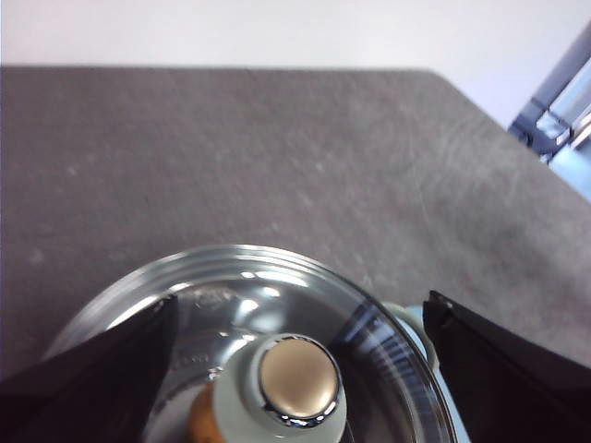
Query: Estimate the distance from the camera to the pale green knob near (295, 382). (Unit: centimeters) No need to be exact. Write numbers in words.
Result: twenty centimetres
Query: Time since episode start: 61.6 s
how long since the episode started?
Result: 61.6 s
Query: If you measured from the camera, how much farther would the point at (225, 44) be than the point at (281, 285) (centimeters)? No need to be exact. Write numbers in words.
Result: thirty-nine centimetres
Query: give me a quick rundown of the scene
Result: A round, shiny piece of cookware sits on a brown surface, with a pale rounded part with a tan top near its middle. Dark, blurry gripper fingers come in from both sides. The area beyond the brown surface is plain and pale.
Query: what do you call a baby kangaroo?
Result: a joey
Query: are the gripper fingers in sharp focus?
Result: no, they're blurry
Query: By what amount is the lid near (250, 305) deeper than the point near (200, 418) (centimeters)? No need to be exact. Write numbers in words.
Result: five centimetres
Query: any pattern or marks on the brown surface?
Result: It's mostly plain, with some small pale specks on the left side.
